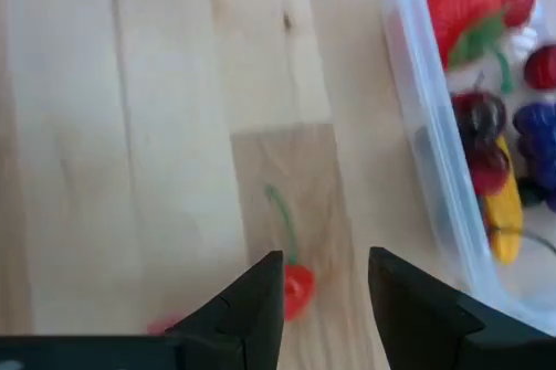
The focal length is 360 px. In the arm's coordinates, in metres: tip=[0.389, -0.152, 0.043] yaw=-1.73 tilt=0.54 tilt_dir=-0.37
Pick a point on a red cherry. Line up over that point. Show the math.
Red cherry: pixel (296, 286)
Where the gripper would land: (307, 265)
Error right in the image ~ -0.005 m
Error up in the image ~ -0.009 m
Image right, in the arm's axes = (cos(yaw), sin(yaw)) = (cos(-1.73), sin(-1.73)) = (-0.159, -0.987)
Image up, in the arm's axes = (-sin(yaw), cos(yaw)) = (0.987, -0.159)
Move = error right * image right + error up * image up = -0.005 * (-0.159, -0.987) + (-0.009) * (0.987, -0.159) = (-0.008, 0.006) m
Goal = tip + move = (0.389, -0.152) + (-0.008, 0.006) = (0.381, -0.146) m
Distance to move = sqrt((-0.008)**2 + 0.006**2) = 0.010 m
Lined up before moving (within 0.02 m)? 0.010 < 0.02, so yes
